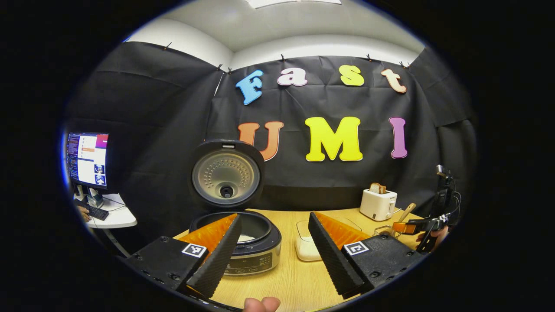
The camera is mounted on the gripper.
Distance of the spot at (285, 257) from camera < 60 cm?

Yes.

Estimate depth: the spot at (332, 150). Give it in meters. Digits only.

0.707

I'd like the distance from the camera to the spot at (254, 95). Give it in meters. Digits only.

0.880

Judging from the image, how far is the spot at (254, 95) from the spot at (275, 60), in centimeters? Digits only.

43.1

